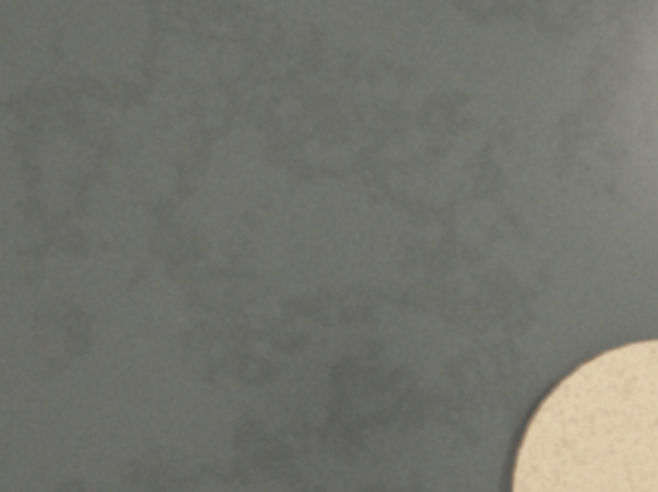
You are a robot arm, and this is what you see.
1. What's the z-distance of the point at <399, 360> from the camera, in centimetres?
It's roughly 24.5 centimetres from the lens.
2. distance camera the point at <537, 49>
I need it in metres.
The camera is 0.247 metres from the point at <537, 49>.
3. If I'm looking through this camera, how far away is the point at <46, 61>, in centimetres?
I'd say 25.0 centimetres.
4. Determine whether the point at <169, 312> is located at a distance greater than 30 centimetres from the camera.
no
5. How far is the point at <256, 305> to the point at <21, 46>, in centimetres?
Approximately 10.9 centimetres.
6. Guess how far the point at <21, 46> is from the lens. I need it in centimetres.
The camera is 25.0 centimetres from the point at <21, 46>.
